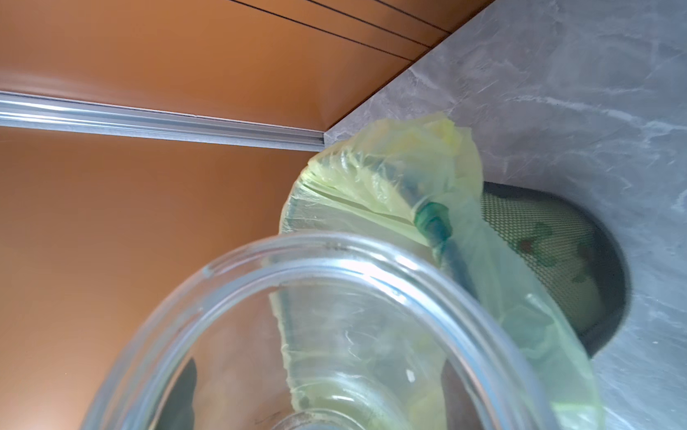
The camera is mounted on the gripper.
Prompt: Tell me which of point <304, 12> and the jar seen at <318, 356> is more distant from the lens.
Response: point <304, 12>

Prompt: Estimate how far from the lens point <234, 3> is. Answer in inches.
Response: 13.5 inches

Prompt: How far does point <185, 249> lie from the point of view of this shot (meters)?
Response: 0.581 meters

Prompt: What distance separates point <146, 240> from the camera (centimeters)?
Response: 54.1 centimeters

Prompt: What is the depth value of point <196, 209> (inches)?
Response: 23.7 inches

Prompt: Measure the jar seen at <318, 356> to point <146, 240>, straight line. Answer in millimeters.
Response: 590 millimeters

